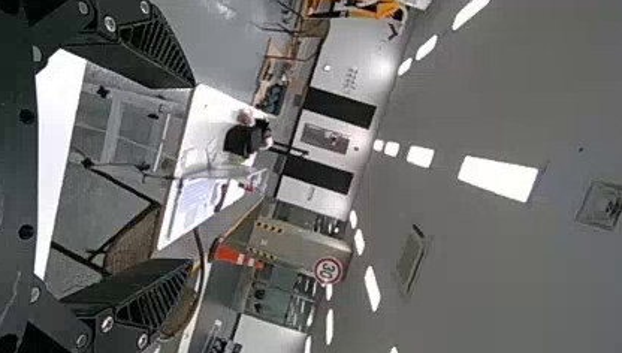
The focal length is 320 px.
please estimate depth for the spot at 423,91
around 6.06 m

In the actual world, the spot at 474,35 is how far from the spot at 275,320?
around 8.99 m

distance camera the spot at 404,252
around 4.55 m

Distance from the spot at 404,252 to the spot at 588,72?
around 3.01 m

I'd like the distance from the camera to the spot at 542,148.
around 2.41 m

From this vantage point, how far off is the spot at 583,68?
around 2.24 m

Along the viewing direction, how far away is the spot at 588,72?
around 2.19 m

So how far away from us is the spot at 275,320 in this picture?
around 9.85 m

